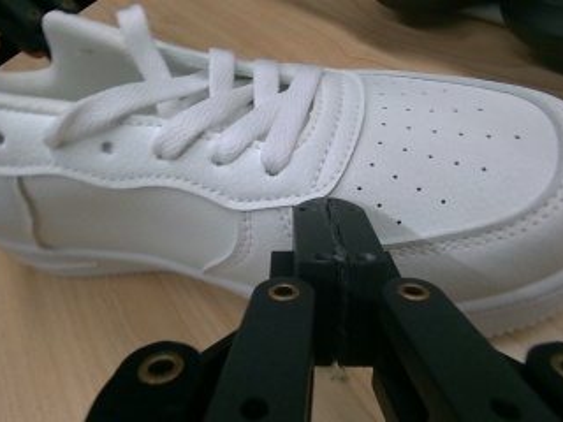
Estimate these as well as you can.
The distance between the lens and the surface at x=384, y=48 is 22.9 cm.
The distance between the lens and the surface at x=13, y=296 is 21.5 cm.
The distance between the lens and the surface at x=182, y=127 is 12.5 cm.
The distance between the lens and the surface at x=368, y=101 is 13.6 cm.
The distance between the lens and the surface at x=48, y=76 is 19.3 cm.
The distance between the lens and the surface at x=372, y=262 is 7.5 cm.
